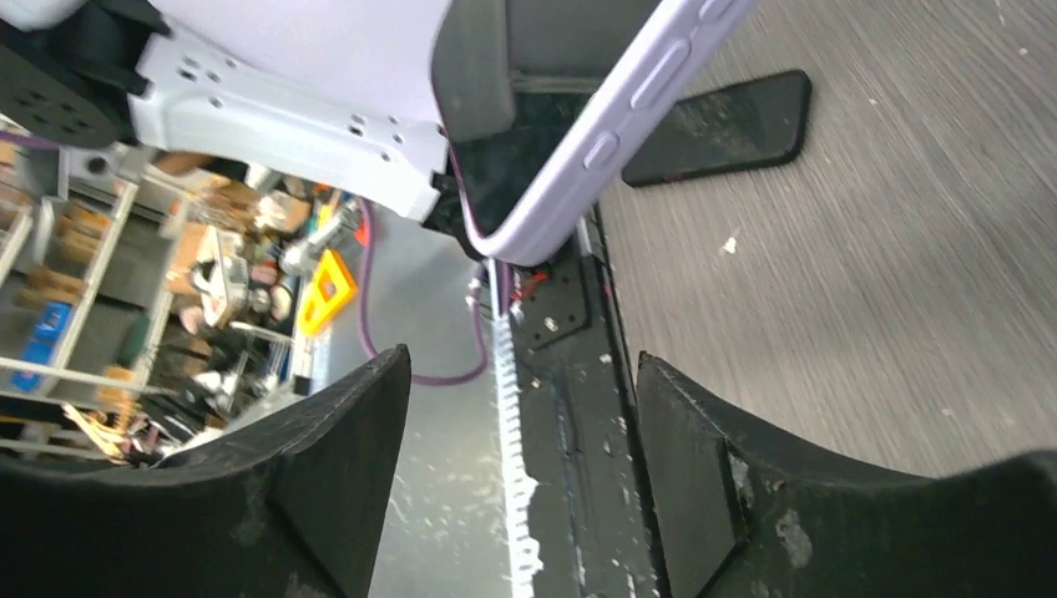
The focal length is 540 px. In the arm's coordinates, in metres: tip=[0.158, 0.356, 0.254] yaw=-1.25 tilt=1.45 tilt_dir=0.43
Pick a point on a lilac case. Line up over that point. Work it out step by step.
Lilac case: at (688, 28)
Going straight down, the gripper lands at: (810, 488)
Gap right in the image ≈ 0.082 m (measured parallel to the ground, though from here the point appears left of the landing spot)
Gap up in the image ≈ 0.005 m
Image right, in the arm's axes = (cos(yaw), sin(yaw)) = (cos(-1.25), sin(-1.25)) = (0.315, -0.949)
Image up, in the arm's axes = (-sin(yaw), cos(yaw)) = (0.949, 0.315)
Move = gap right · image right + gap up · image up = 0.082 · (0.315, -0.949) + 0.005 · (0.949, 0.315) = (0.031, -0.076) m
Goal = tip + move = (0.158, 0.356) + (0.031, -0.076) = (0.189, 0.280) m
Length of the move = √(0.031² + (-0.076)²) = 0.082 m
Lined up before the move (within 0.02 m)? 0.082 ≥ 0.02, so no
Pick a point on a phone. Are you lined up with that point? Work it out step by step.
Phone: at (732, 130)
Going straight down, the gripper lands at: (810, 488)
Gap right in the image ≈ 0.014 m (measured parallel to the ground, though from here the point appears left of the landing spot)
Gap up in the image ≈ 0.260 m
Image right, in the arm's axes = (cos(yaw), sin(yaw)) = (cos(-1.25), sin(-1.25)) = (0.315, -0.949)
Image up, in the arm's axes = (-sin(yaw), cos(yaw)) = (0.949, 0.315)
Move = gap right · image right + gap up · image up = 0.014 · (0.315, -0.949) + 0.260 · (0.949, 0.315) = (0.251, 0.069) m
Goal = tip + move = (0.158, 0.356) + (0.251, 0.069) = (0.409, 0.425) m
Length of the move = √(0.251² + 0.069²) = 0.260 m
Lined up (within 0.02 m)? 0.260 ≥ 0.02, so no
